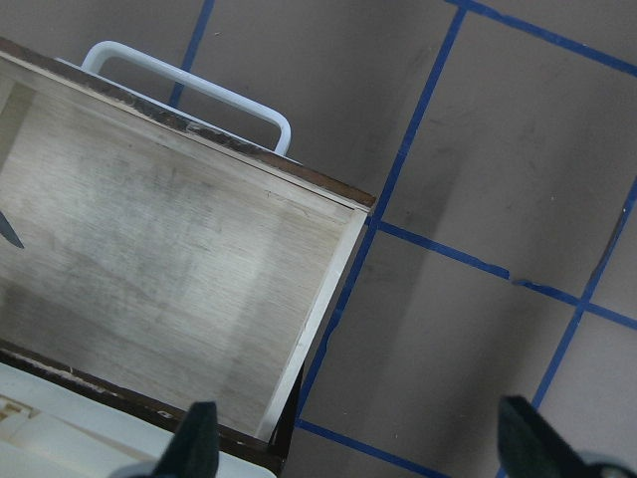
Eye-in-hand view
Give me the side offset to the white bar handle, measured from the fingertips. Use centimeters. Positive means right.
-17.5
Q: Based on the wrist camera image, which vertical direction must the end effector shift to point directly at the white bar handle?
up
